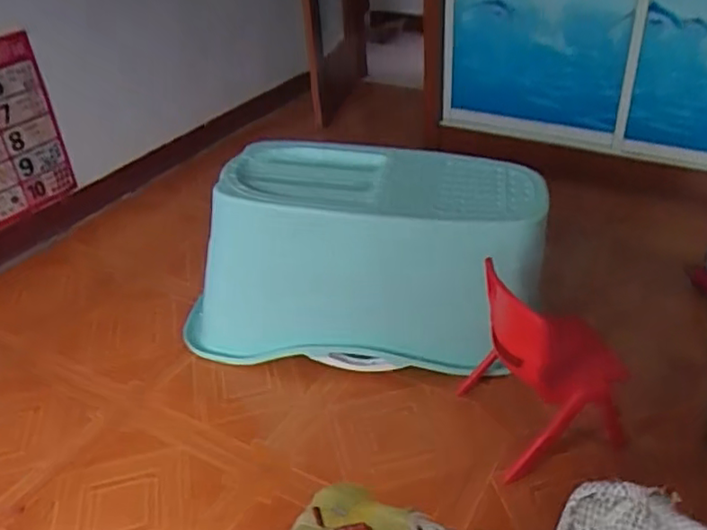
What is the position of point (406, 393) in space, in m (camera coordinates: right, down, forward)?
(0.149, 0.358, 1.757)

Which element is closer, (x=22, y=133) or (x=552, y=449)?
(x=552, y=449)

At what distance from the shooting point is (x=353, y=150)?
1839 mm

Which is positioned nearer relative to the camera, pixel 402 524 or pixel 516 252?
pixel 402 524

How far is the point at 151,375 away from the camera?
74.78 inches

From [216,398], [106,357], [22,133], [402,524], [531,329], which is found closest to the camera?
[402,524]

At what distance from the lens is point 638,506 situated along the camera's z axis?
29.07 inches

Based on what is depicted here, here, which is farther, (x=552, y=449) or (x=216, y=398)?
(x=216, y=398)

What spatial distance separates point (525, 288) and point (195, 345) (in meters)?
1.007

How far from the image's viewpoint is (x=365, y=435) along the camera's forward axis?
1731 mm

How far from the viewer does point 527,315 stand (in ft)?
4.895

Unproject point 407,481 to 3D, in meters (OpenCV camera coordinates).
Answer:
(0.140, 0.559, 1.626)

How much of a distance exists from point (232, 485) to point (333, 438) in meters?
0.298

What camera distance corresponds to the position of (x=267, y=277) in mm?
1824

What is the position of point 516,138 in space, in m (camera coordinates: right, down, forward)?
(0.678, -0.523, 2.581)

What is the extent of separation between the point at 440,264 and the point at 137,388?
95.0 centimetres

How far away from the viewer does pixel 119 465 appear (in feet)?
5.562

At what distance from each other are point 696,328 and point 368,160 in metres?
1.170

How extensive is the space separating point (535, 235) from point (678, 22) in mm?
1164

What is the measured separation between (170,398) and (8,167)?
1169mm

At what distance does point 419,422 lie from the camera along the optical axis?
169.5 cm

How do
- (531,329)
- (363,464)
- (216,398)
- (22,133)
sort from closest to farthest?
1. (531,329)
2. (363,464)
3. (216,398)
4. (22,133)

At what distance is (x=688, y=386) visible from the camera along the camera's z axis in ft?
4.959
